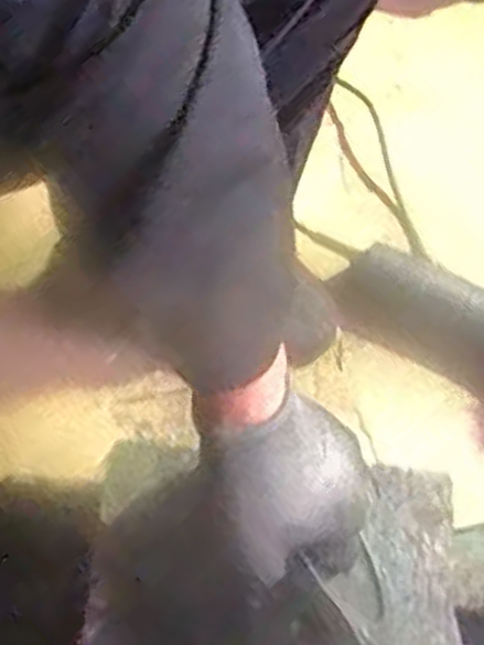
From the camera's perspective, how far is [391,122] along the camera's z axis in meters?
0.948

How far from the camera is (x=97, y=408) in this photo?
2.457 ft

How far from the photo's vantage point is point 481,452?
0.771 m

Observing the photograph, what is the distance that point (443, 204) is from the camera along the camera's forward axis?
3.037 ft

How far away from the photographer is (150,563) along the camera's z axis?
602 millimetres

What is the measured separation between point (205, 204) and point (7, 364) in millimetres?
428

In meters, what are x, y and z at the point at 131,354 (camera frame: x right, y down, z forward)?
(-0.096, 0.026, 0.767)

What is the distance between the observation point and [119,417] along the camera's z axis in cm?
75.1

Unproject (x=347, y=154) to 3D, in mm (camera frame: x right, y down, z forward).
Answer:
(110, -175, 884)

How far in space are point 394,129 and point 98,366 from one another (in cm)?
43.0

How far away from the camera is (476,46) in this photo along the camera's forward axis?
0.993 m

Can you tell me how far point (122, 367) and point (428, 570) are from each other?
0.306m

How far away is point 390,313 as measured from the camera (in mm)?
812

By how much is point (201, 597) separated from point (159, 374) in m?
0.223

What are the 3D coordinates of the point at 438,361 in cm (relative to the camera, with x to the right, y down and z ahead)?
(18.1, 3.5, 79.7)

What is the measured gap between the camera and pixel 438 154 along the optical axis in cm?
94.2

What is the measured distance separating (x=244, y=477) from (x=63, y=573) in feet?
0.977
